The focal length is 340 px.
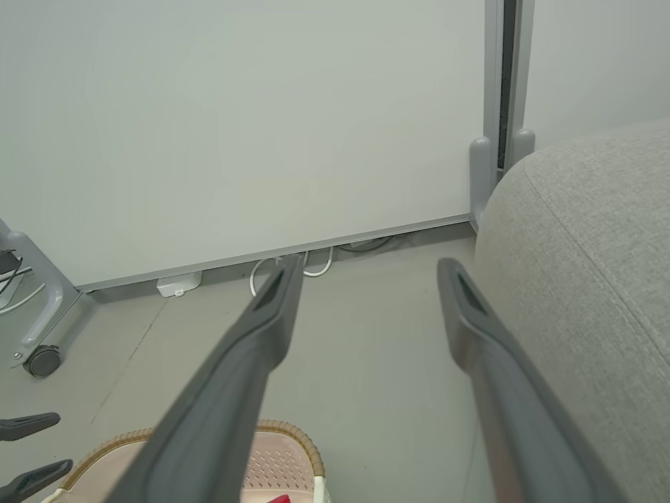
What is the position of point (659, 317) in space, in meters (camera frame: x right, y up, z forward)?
(0.168, -0.035, 0.156)

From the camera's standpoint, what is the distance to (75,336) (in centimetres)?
82.7

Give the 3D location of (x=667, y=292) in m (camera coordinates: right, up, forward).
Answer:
(0.177, -0.022, 0.160)

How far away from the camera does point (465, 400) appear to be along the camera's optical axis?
1.579 feet

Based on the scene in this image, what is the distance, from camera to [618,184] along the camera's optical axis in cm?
22.9

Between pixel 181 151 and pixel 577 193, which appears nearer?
pixel 577 193

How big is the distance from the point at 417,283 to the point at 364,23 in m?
0.464

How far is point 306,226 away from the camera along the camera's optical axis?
0.724 m

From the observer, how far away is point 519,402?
58mm

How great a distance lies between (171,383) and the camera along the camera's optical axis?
65.0 cm

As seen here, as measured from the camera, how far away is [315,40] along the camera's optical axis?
514mm

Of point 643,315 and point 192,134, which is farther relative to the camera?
point 192,134

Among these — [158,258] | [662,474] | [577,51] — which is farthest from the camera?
[158,258]

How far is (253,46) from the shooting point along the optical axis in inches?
20.64

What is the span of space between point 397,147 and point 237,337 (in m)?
0.587

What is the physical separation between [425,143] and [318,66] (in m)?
0.222

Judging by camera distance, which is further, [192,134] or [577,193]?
[192,134]

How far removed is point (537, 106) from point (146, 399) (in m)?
0.863

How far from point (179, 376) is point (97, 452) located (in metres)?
0.263

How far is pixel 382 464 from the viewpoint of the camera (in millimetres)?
450

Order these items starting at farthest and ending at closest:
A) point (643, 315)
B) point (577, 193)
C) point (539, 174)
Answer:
point (539, 174) > point (577, 193) > point (643, 315)

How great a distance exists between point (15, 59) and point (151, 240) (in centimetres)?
36.2

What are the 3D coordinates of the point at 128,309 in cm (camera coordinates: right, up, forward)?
(-49.0, -13.9, 85.7)
